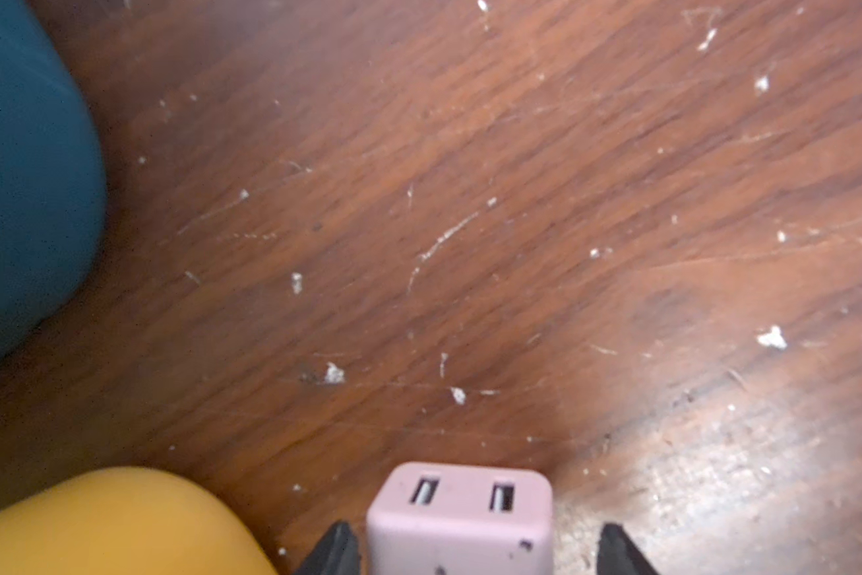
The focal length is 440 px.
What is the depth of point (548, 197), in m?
0.101
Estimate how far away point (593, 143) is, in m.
0.099
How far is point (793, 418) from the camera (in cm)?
10.0
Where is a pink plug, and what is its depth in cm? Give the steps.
Pixel: (458, 521)
Edges: (369, 552), (552, 552)
Size in the image = 552 - 369 = 183 px
Real size ~ 3.4 cm
Depth = focal length * real size / size in the image = 440 * 3.4 / 183 = 8.2 cm
